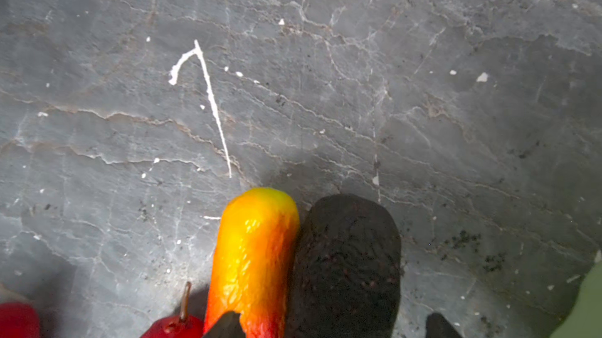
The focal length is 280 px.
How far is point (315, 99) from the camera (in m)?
0.146
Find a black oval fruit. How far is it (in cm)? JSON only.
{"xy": [344, 296], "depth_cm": 10.1}
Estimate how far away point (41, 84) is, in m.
0.143
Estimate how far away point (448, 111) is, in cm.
14.9
